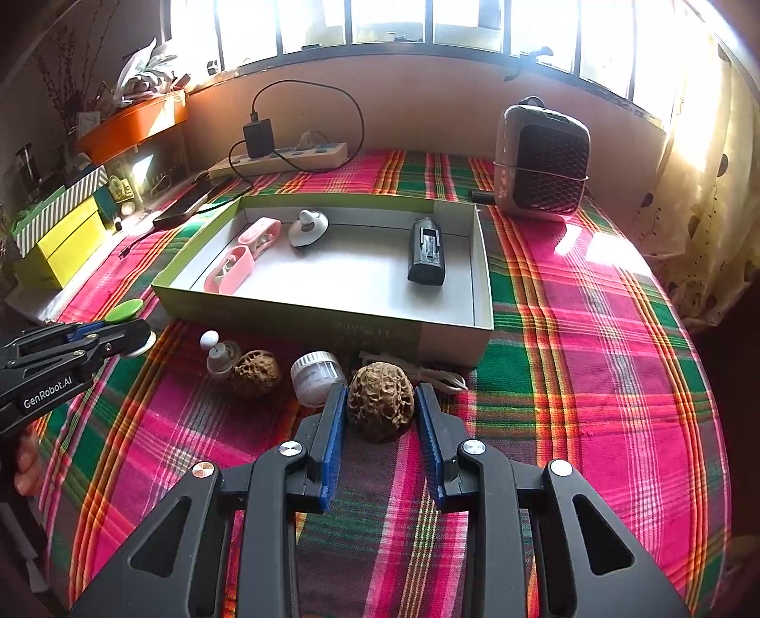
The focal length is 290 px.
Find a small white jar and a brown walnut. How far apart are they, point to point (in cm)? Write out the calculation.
Small white jar: at (316, 376), depth: about 13.7 cm
Brown walnut: at (380, 400), depth: about 10.1 cm
Offset across the image: about 3.1 cm
Depth offset = 13.7 - 10.1 = 3.6 cm
Straight-line distance = sqrt(offset across the image^2 + depth offset^2) = sqrt(3.1^2 + 3.6^2) = 4.8 cm
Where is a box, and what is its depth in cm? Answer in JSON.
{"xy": [333, 328], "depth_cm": 16.4}
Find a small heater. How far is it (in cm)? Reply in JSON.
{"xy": [542, 162], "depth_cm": 23.7}
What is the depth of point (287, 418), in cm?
14.9
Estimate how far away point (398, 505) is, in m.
0.117
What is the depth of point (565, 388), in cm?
15.3
